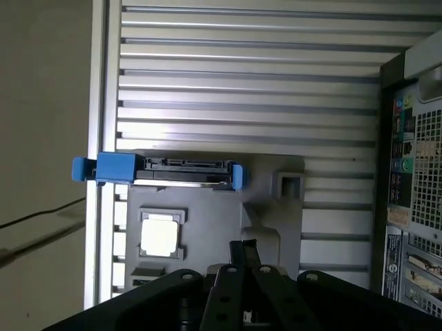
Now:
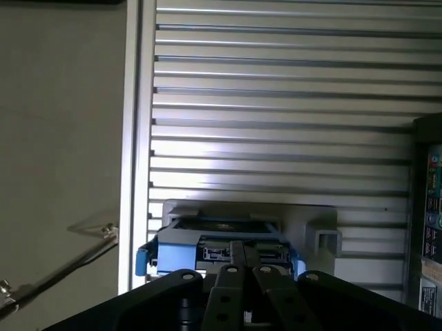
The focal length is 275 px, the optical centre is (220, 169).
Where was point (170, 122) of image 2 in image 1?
[137, 72]
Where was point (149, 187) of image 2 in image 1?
[116, 137]
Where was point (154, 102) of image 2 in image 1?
[121, 52]
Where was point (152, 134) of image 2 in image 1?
[120, 84]
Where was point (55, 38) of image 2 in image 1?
[43, 21]
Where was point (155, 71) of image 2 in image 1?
[123, 21]
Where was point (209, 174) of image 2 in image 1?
[177, 124]
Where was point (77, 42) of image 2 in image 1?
[65, 26]
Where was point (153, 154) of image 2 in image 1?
[121, 105]
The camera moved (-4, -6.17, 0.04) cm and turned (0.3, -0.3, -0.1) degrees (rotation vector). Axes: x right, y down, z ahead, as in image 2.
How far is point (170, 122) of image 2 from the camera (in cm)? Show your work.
Match in image 1: (137, 72)
Lens distortion: small
With the camera's turn undone = (137, 72) rotated by (-0.3, 0.3, 0.1) degrees = (139, 74)
Shift in y = 74 - 122 = -48 px
Pixels from centre = 74 - 169 = -95 px
Depth = (focal length × move down - pixels from centre × move ahead) / shift = (275 × (-6.17) - (-95) × 0.04) / (-48) = (-1696.75 - (-3.8)) / (-48) = -1692.95 / (-48) = 35.3 cm
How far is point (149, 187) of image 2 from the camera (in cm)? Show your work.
Match in image 1: (116, 137)
Lens distortion: small
With the camera's turn undone = (116, 137) rotated by (-0.3, 0.3, 0.1) degrees = (118, 138)
Shift in y = 138 - 187 = -49 px
Pixels from centre = 138 - 169 = -31 px
Depth = (focal length × move down - pixels from centre × move ahead) / shift = (275 × (-6.17) - (-31) × 0.04) / (-49) = (-1696.75 - (-1.24)) / (-49) = -1695.51 / (-49) = 34.6 cm
